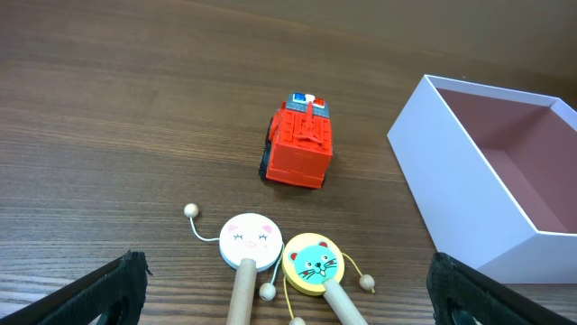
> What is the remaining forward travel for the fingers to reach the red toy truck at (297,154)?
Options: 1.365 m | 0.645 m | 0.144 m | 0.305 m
0.144 m
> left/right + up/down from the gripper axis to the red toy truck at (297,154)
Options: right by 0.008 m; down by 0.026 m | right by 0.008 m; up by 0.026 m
right by 0.008 m; down by 0.026 m
